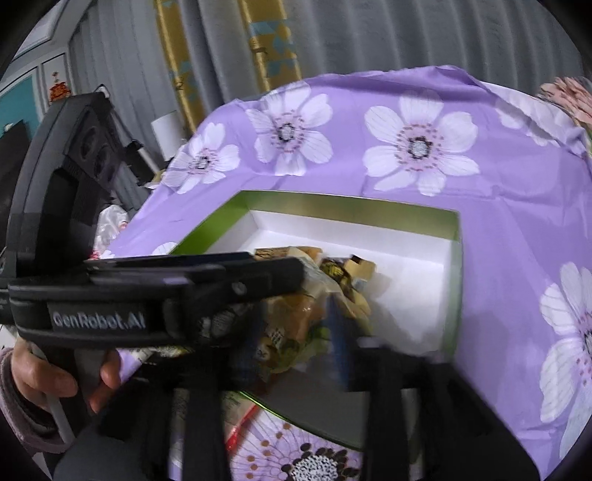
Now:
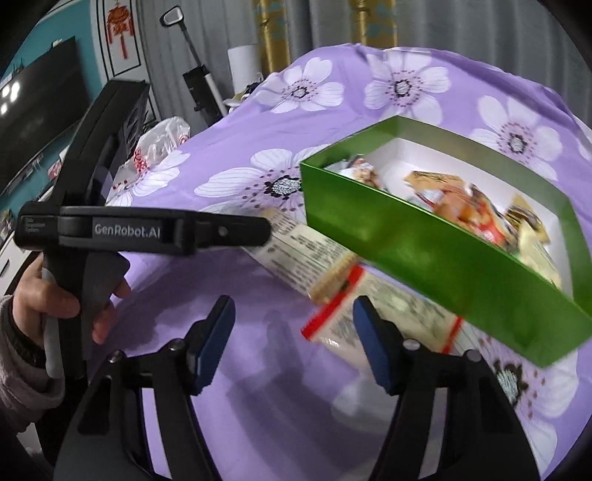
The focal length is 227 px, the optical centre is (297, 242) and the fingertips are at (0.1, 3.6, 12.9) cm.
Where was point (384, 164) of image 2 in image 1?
[246, 238]
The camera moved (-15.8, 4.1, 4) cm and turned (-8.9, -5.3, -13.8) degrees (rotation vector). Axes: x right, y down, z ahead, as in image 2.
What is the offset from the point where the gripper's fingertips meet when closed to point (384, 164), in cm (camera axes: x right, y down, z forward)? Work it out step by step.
In image 1: (246, 238)
Lens distortion: too large to triangulate
Estimated depth ≈ 27.5 cm
Right of the camera ≈ 11.6 cm
Down from the camera ≈ -10.4 cm
From the fingertips = (right, down, depth) − fingertips = (11.6, -10.4, 27.5) − (0.1, 3.6, 12.9) = (11.5, -14.0, 14.6) cm
Between the fingers? no
